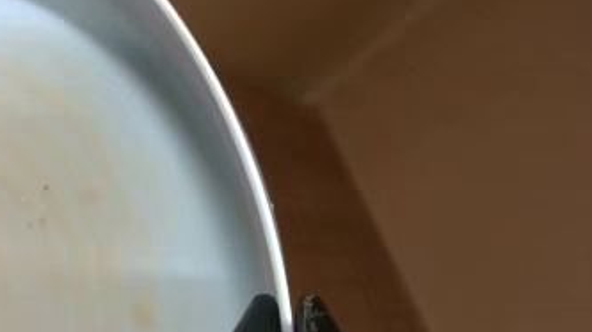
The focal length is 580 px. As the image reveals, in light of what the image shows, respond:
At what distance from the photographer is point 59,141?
0.132 m

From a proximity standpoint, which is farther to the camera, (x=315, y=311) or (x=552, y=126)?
(x=552, y=126)

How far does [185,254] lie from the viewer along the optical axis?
126 millimetres

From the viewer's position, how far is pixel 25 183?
13.5 centimetres

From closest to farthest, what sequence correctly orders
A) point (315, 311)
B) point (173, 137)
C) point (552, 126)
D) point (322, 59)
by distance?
point (315, 311) < point (173, 137) < point (552, 126) < point (322, 59)

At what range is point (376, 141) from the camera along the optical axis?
831mm

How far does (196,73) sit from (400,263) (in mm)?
705

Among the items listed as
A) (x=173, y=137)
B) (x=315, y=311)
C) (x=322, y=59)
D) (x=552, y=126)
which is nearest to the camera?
(x=315, y=311)

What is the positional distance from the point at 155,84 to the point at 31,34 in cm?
3.1

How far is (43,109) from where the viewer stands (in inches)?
5.16

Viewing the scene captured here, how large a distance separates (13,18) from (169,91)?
40mm

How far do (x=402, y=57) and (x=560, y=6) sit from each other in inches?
8.51

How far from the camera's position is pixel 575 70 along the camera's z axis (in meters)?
0.676

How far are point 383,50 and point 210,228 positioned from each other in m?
0.750

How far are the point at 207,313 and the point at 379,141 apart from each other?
72.0 centimetres

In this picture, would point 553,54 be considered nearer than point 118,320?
No

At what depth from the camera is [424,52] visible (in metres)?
0.797

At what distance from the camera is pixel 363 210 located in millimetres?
834

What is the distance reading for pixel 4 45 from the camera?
12.9 cm

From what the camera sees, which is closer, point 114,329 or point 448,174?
point 114,329

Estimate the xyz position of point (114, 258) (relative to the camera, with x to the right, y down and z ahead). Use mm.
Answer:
(-40, 20, 130)

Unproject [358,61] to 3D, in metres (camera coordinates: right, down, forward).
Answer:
(0.094, -0.159, 0.860)

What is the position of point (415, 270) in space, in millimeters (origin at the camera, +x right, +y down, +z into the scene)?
(156, 136, 777)
